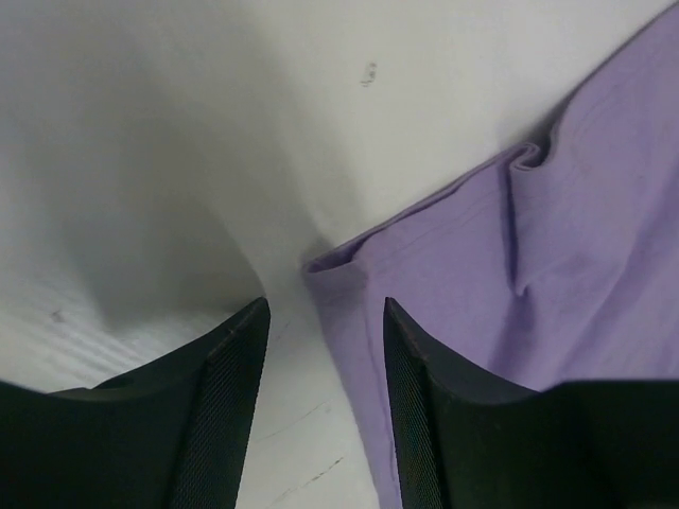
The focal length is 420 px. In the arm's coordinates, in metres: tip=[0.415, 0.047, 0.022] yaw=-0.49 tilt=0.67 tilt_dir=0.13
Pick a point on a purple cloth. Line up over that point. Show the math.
Purple cloth: at (538, 265)
Spot straight below the gripper: (309, 292)
Offset right in the picture ≈ 0.128 m
Offset up in the picture ≈ -0.021 m, after correcting for the viewing angle (in raw pixels, the point is above the landing spot)
Picture right, in the arm's axes = (cos(yaw), sin(yaw)) = (cos(-0.49), sin(-0.49)) = (0.882, -0.471)
Picture up, in the arm's axes = (-sin(yaw), cos(yaw)) = (0.471, 0.882)
Move = offset right × picture right + offset up × picture up = 0.128 × (0.882, -0.471) + (-0.021) × (0.471, 0.882) = (0.103, -0.079) m
Target = tip + move = (0.415, 0.047) + (0.103, -0.079) = (0.518, -0.032) m
Distance to move = √(0.103² + (-0.079)²) = 0.130 m
Lined up already (within 0.02 m)? 0.130 ≥ 0.02, so no
